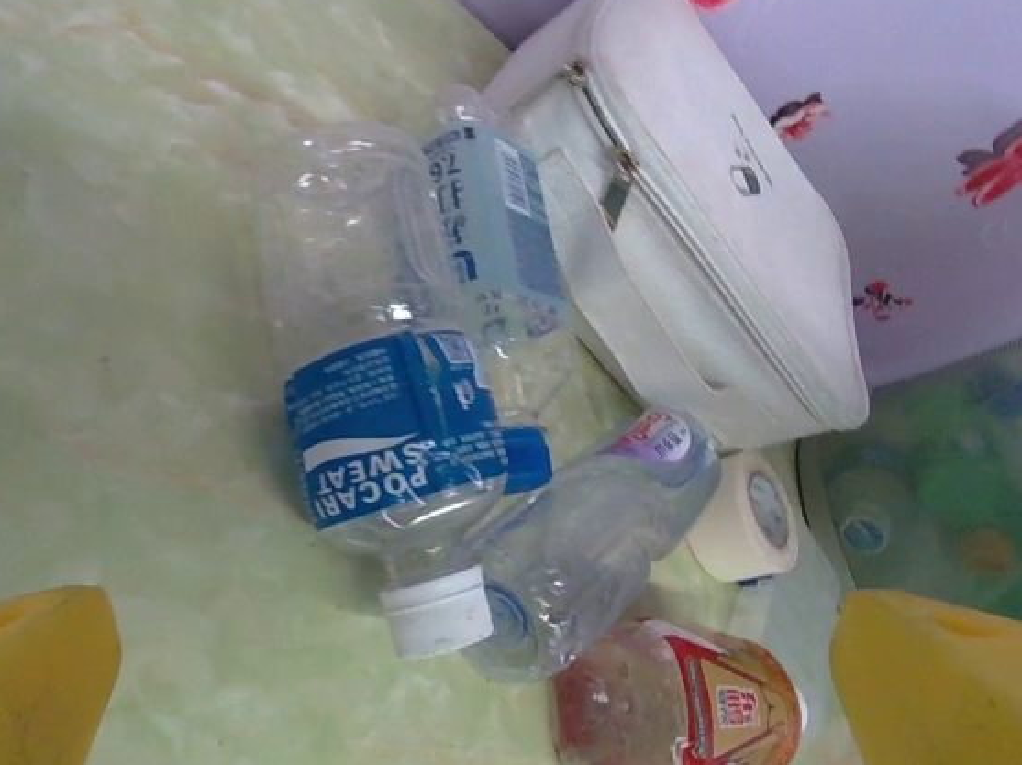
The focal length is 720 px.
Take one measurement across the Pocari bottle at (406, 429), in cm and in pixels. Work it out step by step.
Actual size ~ 15.7 cm
Edge pixels: (286, 151), (491, 626)
Size in the image = sqrt((491 - 286)**2 + (626 - 151)**2) = 517 px
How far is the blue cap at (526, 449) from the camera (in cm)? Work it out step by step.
Actual size ~ 2.3 cm
Edge pixels: (526, 426), (528, 490)
Size in the image = sqrt((528 - 526)**2 + (490 - 426)**2) = 64 px
Distance from the camera = focal length * actual size / size in the image = 720 * 2.3 / 64 = 25.9 cm
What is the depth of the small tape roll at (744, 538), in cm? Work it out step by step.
Actual size ~ 6.7 cm
Edge pixels: (727, 457), (751, 579)
Size in the image = sqrt((751 - 727)**2 + (579 - 457)**2) = 124 px
Distance from the camera = focal length * actual size / size in the image = 720 * 6.7 / 124 = 38.9 cm
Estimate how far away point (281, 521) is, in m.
0.23
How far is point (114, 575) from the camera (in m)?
0.18
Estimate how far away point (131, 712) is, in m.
0.18
